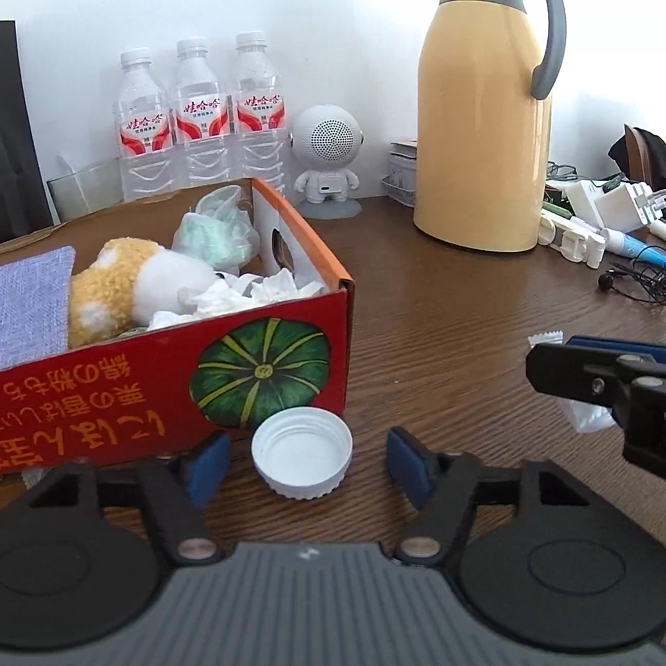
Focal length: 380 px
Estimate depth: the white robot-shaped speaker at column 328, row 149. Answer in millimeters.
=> It's 383 millimeters away.
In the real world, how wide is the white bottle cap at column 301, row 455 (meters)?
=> 0.041 meters wide.
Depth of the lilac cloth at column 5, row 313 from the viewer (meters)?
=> Maybe 0.178 meters.
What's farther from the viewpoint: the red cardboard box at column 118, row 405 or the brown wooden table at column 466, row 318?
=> The brown wooden table is further.
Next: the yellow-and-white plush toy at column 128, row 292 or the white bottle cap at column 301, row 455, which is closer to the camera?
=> the white bottle cap
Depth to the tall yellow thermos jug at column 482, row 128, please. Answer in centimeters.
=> Depth: 27.6 centimeters.
